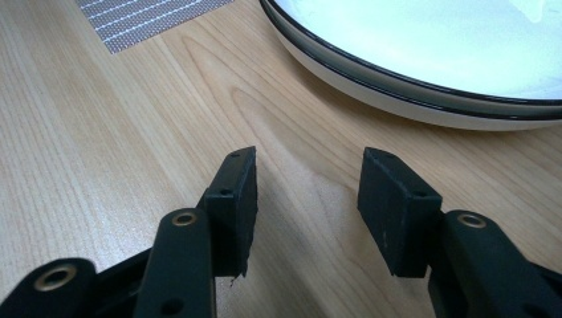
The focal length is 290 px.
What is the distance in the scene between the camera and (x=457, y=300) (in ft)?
0.198

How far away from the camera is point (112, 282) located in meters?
0.060

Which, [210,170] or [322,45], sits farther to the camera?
[210,170]

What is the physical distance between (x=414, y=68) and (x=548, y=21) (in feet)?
0.242

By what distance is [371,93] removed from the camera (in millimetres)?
99

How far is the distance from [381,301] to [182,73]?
13.2 centimetres

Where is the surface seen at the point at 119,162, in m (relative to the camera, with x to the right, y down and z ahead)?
(-0.067, 0.002, 0.119)

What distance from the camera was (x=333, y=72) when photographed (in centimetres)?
10.1

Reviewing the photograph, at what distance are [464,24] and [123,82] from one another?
176 mm

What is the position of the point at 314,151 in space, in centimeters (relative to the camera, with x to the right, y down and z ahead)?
(1.4, -0.3, 12.1)

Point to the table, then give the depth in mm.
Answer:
(98,146), 123 mm

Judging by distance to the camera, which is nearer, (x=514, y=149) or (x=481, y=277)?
(x=481, y=277)

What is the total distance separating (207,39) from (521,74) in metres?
0.153

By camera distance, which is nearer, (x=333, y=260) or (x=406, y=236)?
(x=406, y=236)

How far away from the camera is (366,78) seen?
0.095 m

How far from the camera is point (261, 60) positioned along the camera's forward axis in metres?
0.149

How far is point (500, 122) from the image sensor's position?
9.2cm

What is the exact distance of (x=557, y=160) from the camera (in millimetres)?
118
